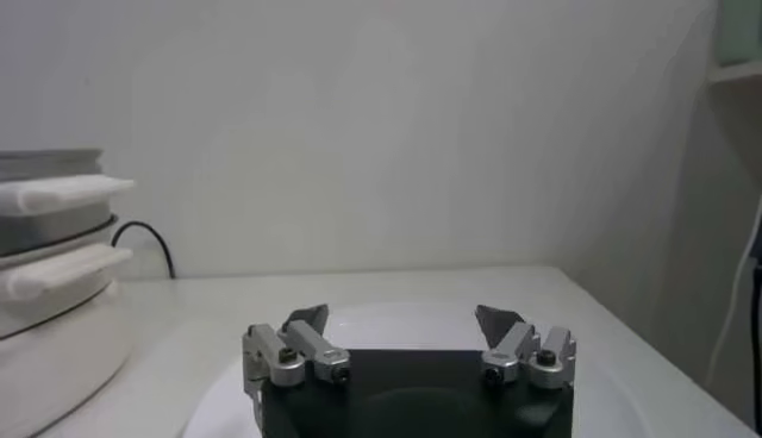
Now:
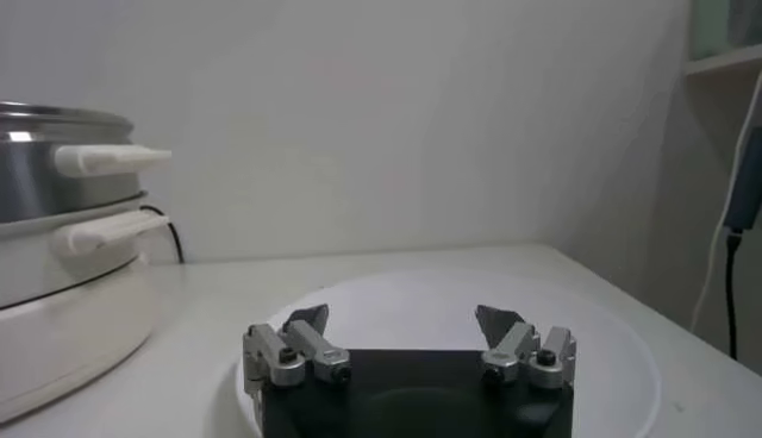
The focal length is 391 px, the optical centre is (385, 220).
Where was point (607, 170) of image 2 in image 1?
[621, 187]
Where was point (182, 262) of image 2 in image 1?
[172, 276]
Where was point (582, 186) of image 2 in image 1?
[593, 203]
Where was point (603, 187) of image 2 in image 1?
[616, 205]
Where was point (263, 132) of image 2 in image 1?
[254, 145]
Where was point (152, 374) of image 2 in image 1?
[112, 419]
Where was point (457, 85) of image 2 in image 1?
[458, 95]
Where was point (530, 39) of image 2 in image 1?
[537, 46]
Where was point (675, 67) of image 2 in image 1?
[700, 75]
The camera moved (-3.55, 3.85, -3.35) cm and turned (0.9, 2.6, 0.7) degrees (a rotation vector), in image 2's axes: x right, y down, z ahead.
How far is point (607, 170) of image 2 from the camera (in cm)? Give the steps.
In image 1: (621, 187)
Lens distortion: small
Without the rotation = (621, 187) rotated by (-0.9, -2.6, -0.7) degrees = (597, 191)
Disparity in y = 191 - 170 = 21 px
Pixels from centre = 191 - 220 = -29 px
Depth = (focal length * move down - pixels from centre * move ahead) / disparity = (391 * 3.85 - (-29) * (-3.35)) / 21 = (1505.35 - 97.15) / 21 = 1408.2 / 21 = 67.1 cm
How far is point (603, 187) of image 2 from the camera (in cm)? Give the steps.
In image 1: (616, 205)
Lens distortion: small
Without the rotation = (616, 205) rotated by (-0.9, -2.6, -0.7) degrees = (592, 209)
Disparity in y = 209 - 187 = 22 px
Pixels from centre = 209 - 220 = -11 px
Depth = (focal length * move down - pixels from centre * move ahead) / disparity = (391 * 3.85 - (-11) * (-3.35)) / 22 = (1505.35 - 36.85) / 22 = 1468.5 / 22 = 66.8 cm
